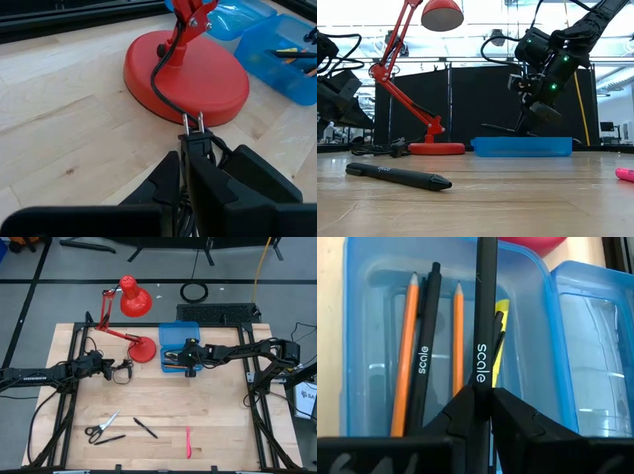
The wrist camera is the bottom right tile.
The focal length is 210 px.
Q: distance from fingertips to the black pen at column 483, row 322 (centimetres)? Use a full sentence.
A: The gap from the gripper tips to the black pen at column 483, row 322 is around 3.5 centimetres.
